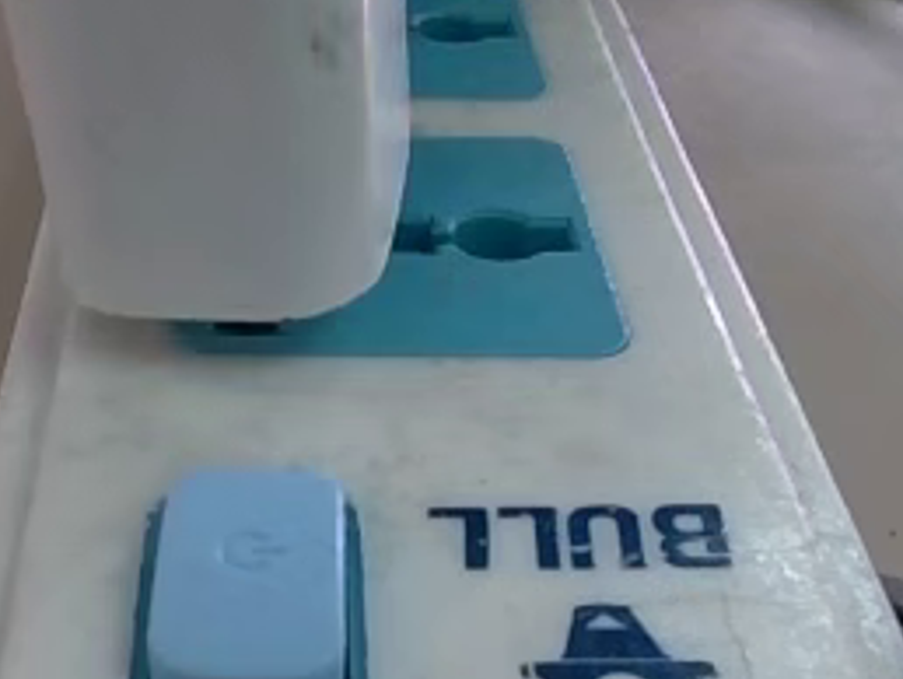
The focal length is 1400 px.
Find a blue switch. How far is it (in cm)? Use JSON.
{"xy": [246, 586], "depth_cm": 7.9}
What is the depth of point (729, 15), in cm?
25.4
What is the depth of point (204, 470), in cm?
8.6
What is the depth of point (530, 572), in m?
0.084
